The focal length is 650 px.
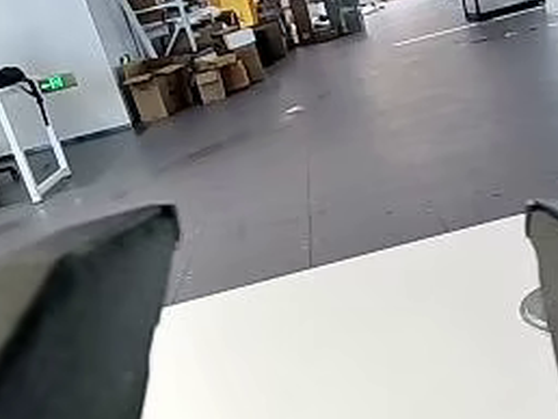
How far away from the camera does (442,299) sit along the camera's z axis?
459 mm

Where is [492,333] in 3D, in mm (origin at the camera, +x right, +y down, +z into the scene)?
(133, 79, 395)

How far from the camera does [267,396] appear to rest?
413mm

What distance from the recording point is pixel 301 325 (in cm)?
48.8

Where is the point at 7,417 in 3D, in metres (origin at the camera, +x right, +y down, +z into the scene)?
(-0.024, 0.019, 0.065)

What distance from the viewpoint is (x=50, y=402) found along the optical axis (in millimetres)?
71

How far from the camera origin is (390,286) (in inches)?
19.91

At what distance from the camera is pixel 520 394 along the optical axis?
0.330 meters

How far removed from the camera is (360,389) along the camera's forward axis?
386 millimetres

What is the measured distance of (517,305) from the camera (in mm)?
417

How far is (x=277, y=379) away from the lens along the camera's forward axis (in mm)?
429
